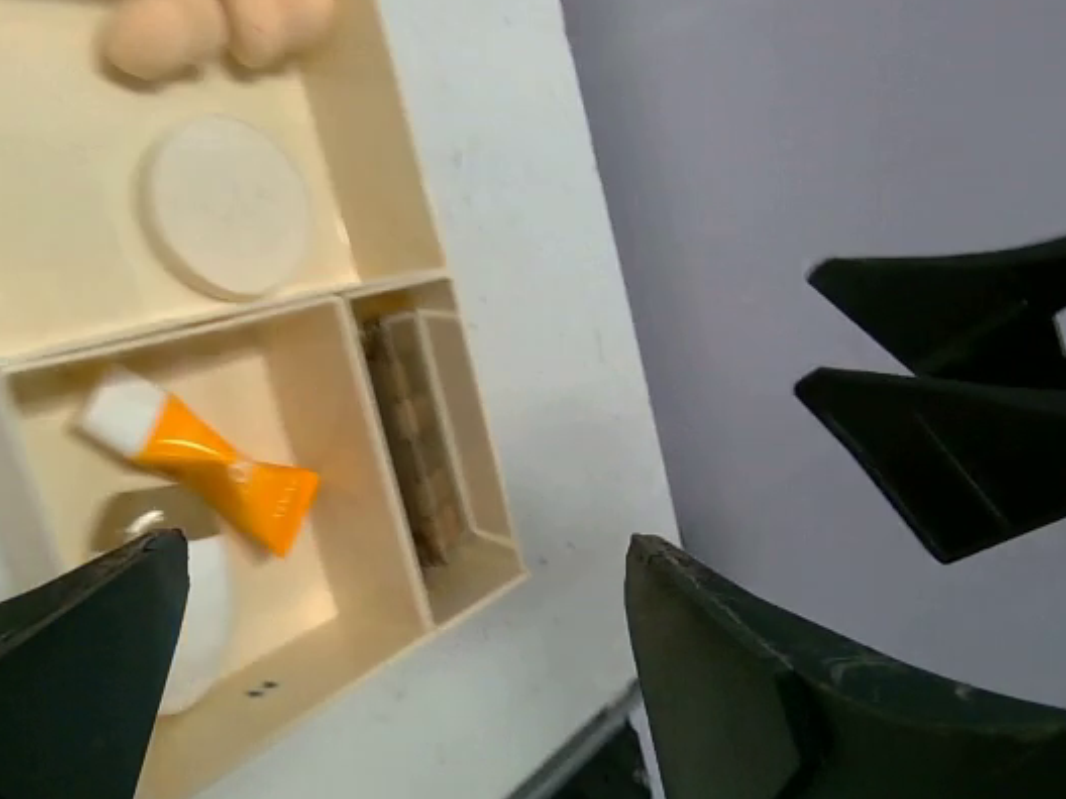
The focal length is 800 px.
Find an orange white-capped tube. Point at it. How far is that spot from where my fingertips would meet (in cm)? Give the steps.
Where the fingertips would meet: pixel (402, 549), depth ~ 14.9 cm
Orange white-capped tube: pixel (138, 420), depth ~ 33.5 cm
Forward = object depth - fingertip depth = 33.5 - 14.9 = 18.6 cm
Right of the fingertips ~ -11.9 cm
Down from the fingertips ~ -3.3 cm
Distance = sqrt(forward**2 + right**2 + down**2) = sqrt(18.6**2 + (-11.9)**2 + (-3.3)**2) = 22.3 cm
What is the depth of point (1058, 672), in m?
0.571
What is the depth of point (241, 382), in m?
0.394
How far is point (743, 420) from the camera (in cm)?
66.3
